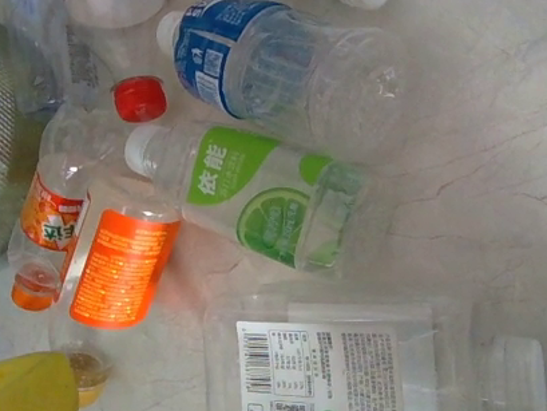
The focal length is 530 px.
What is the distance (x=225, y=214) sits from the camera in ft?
0.892

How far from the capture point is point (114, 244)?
0.309m

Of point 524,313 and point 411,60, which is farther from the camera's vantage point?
point 411,60

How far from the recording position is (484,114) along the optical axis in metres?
0.257

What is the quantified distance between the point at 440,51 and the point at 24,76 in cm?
27.7

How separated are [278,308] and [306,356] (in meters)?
0.026

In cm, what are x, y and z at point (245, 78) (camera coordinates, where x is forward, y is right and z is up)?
(25.6, -1.3, 6.2)

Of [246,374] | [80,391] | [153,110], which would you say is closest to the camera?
[246,374]

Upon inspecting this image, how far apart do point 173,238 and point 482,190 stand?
0.184 m

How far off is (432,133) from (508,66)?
0.051 metres

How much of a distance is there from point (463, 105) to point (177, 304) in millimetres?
222

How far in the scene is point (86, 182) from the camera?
331 mm

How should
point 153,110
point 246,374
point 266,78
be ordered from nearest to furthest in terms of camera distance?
point 266,78
point 246,374
point 153,110

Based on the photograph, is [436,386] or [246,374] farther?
[246,374]

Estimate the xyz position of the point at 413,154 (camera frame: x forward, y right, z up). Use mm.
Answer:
(276, 76, 27)

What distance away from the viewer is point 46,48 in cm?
36.8

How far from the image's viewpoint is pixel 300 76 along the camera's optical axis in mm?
233

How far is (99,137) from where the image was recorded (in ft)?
1.099

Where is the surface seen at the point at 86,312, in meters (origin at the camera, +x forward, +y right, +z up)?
(0.325, -0.109, -0.063)

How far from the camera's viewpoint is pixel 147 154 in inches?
12.50

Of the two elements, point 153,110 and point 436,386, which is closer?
point 436,386

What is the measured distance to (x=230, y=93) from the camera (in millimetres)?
268

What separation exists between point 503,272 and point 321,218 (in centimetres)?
9.6
